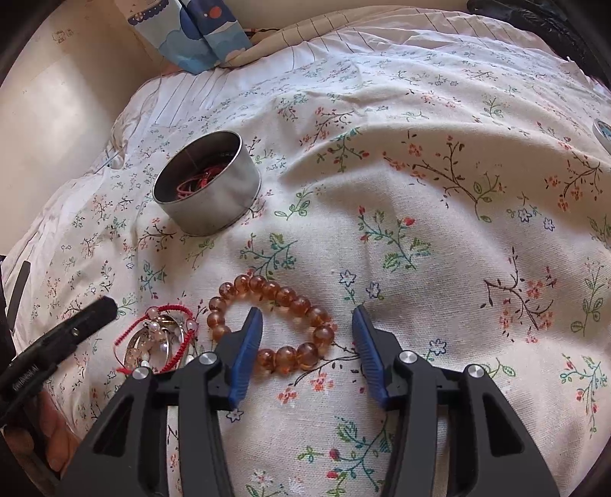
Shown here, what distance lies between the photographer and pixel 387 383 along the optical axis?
68mm

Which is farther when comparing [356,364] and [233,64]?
[233,64]

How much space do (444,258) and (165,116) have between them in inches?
29.65

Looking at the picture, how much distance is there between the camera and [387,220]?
0.130 meters

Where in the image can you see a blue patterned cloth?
(194, 30)

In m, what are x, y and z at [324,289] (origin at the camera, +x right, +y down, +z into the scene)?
(0.010, 0.018, 0.129)

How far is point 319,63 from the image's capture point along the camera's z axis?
1.163ft

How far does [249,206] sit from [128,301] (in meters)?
0.159

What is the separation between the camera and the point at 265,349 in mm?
118

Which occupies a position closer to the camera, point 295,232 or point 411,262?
point 411,262

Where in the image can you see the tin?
(208, 184)

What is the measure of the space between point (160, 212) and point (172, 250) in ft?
0.212

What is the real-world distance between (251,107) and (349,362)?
0.365m

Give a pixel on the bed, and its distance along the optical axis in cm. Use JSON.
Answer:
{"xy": [439, 237], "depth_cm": 10.9}

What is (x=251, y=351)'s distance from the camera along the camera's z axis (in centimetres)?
9.2

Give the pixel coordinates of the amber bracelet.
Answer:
(283, 298)

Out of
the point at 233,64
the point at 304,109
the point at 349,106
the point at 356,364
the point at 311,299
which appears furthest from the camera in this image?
the point at 233,64

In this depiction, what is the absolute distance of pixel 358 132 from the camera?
150mm

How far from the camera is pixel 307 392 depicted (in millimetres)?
92

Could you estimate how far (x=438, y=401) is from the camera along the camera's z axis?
0.202 feet

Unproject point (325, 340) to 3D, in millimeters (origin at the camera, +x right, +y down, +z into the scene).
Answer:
(9, 41, 111)
